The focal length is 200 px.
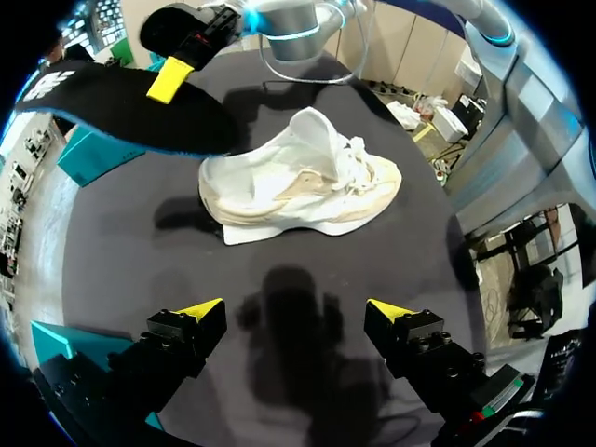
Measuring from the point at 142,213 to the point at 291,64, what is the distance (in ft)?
2.194

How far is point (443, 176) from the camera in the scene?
0.840 meters

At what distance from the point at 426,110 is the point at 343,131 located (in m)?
2.245

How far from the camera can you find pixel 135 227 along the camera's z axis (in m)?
0.276

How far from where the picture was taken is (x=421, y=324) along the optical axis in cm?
6.7

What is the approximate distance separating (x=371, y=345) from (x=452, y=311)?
0.550 feet

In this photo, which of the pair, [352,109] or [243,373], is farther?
[352,109]

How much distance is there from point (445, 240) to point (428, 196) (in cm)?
9.5

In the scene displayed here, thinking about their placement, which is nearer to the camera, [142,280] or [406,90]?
[142,280]

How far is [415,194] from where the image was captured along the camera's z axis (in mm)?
322

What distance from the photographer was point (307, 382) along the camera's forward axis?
203 mm

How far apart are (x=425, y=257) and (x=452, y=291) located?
0.089 meters

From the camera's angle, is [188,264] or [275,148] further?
[188,264]

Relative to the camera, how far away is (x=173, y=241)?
0.888ft

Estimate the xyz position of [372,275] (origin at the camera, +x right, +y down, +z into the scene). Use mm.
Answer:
(110, 68, 264)

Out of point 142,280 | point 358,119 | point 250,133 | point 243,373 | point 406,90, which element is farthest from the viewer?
point 406,90

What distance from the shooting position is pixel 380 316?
9.5 centimetres

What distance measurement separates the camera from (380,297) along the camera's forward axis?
0.824ft

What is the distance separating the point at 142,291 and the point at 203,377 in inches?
6.56

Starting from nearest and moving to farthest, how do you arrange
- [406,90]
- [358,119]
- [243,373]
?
[243,373] → [358,119] → [406,90]

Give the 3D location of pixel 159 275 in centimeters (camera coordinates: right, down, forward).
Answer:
(-21.4, 7.4, 24.8)

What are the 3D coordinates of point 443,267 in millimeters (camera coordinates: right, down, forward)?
(257, 69, 269)

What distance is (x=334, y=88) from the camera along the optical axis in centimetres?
46.1
